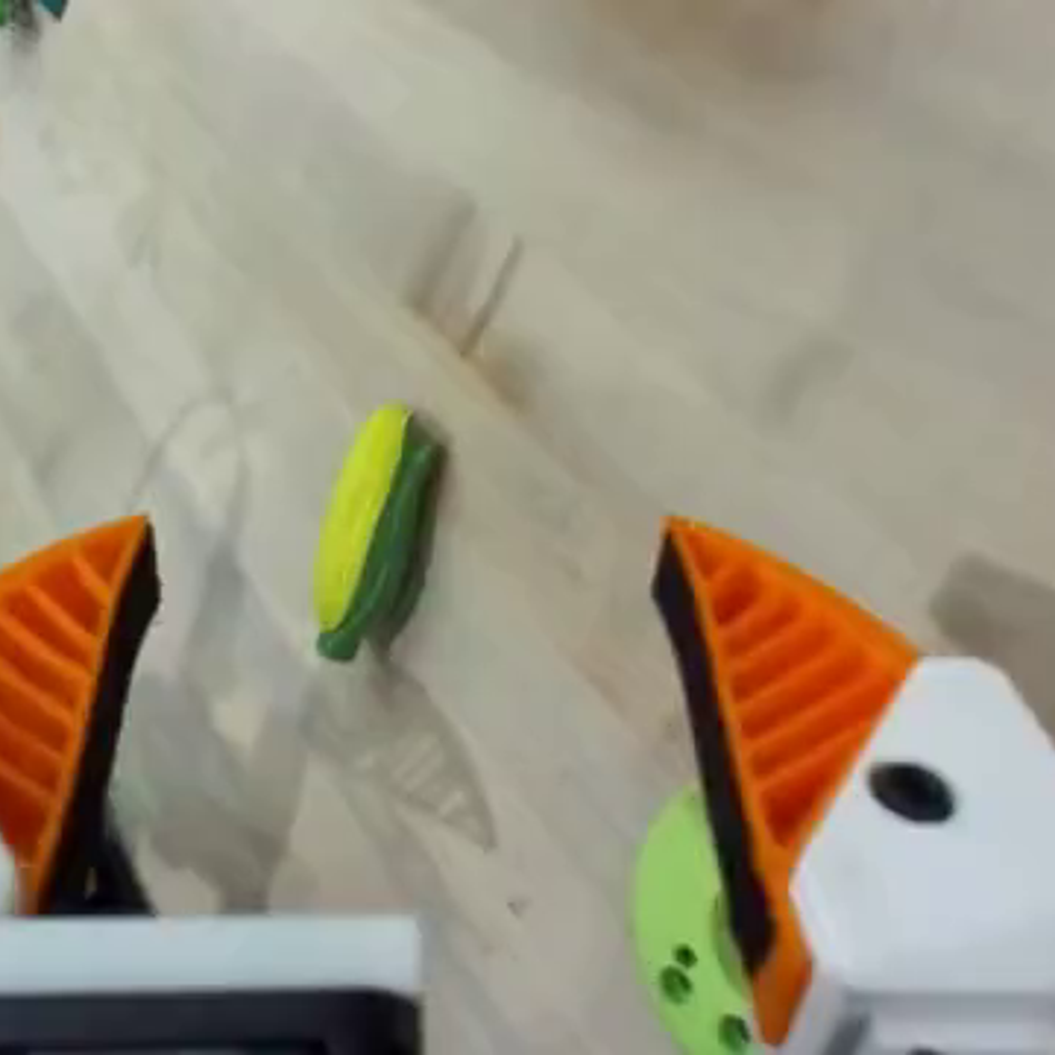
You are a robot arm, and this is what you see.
Input: How wide do my fingers need to spread to hold the yellow-green vegetable? Tell me briefly.
Output: The yellow-green vegetable: about 1.5 inches.
Input: Which one is deeper in the image, the yellow-green vegetable or the flat green disc? Answer in a sentence.
Output: The yellow-green vegetable sits farther back.
Input: How long is the yellow-green vegetable in actual size? Tell me briefly.
Output: Around 3.7 inches, longest side.
